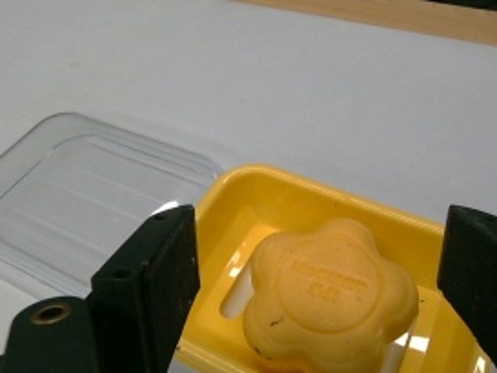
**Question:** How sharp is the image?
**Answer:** Slightly soft and grainy

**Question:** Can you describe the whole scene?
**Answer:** A yellow dish holding a flower-shaped, orange-yellow piece that looks like soap sits on a pale surface. A clear plastic tray or lid lies to its left. Black gripper fingers reach in from both sides, and a strip of light wood shows at the top.

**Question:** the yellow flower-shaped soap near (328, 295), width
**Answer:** 2.4 inches.

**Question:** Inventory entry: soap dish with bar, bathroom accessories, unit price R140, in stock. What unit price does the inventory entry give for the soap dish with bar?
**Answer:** The unit price is R140.

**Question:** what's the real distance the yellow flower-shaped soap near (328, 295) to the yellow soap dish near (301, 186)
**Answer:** 2.3 inches.

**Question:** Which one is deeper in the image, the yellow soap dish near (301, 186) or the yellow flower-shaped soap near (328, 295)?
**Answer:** The yellow soap dish.

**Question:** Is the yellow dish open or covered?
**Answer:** Open, uncovered

